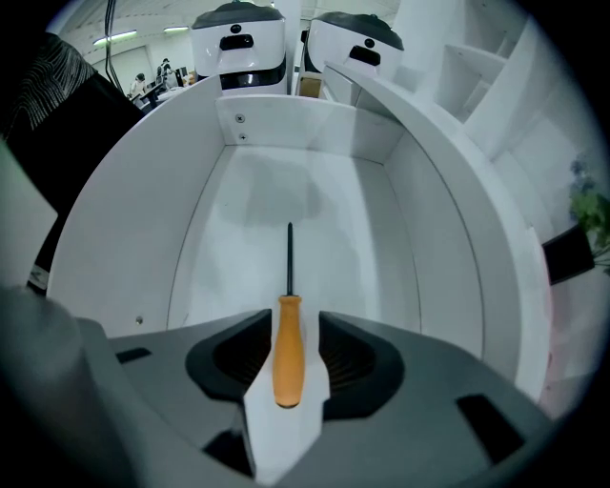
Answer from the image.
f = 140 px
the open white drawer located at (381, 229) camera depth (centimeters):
17.1
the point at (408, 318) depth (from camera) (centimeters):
13.2
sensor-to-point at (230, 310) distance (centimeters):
12.5
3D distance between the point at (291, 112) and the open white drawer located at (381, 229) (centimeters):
20.4
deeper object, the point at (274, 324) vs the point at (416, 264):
point at (416, 264)
